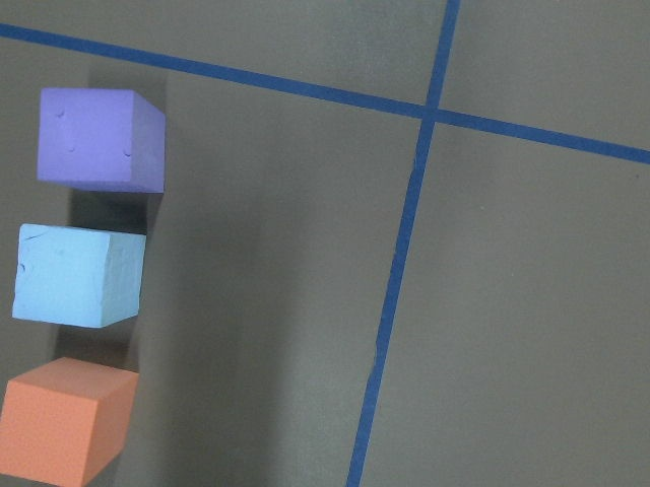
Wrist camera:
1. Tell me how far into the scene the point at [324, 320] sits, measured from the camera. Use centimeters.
35.9
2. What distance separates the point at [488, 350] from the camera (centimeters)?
35.7
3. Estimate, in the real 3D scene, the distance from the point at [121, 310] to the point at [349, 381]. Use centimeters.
17.5
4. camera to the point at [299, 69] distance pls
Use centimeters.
36.0
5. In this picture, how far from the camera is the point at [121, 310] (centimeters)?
32.9
